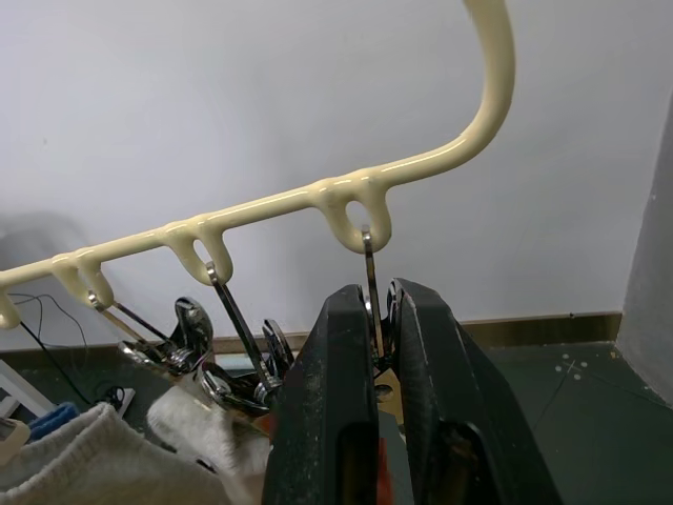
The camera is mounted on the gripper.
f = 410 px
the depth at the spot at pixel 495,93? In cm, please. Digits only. 9.6
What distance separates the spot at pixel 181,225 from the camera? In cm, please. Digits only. 13.1
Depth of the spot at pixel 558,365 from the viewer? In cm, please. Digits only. 102.7
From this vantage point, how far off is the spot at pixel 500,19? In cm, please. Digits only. 8.5
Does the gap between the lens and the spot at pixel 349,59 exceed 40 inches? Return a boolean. False
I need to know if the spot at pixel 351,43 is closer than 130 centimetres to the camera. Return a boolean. True
